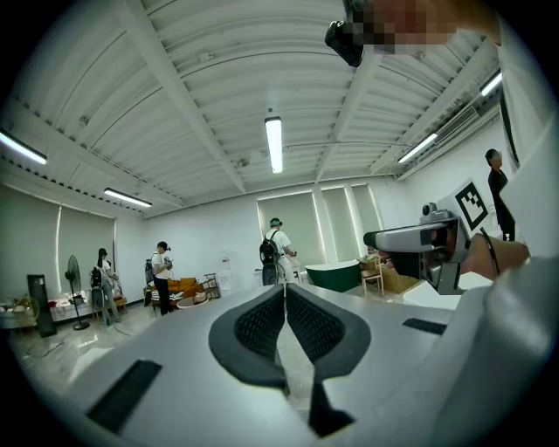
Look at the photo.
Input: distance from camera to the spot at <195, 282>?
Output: About 279 cm
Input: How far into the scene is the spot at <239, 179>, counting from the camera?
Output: About 282 cm
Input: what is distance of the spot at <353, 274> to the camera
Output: About 257 cm
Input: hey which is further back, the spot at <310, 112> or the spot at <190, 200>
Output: The spot at <190, 200>
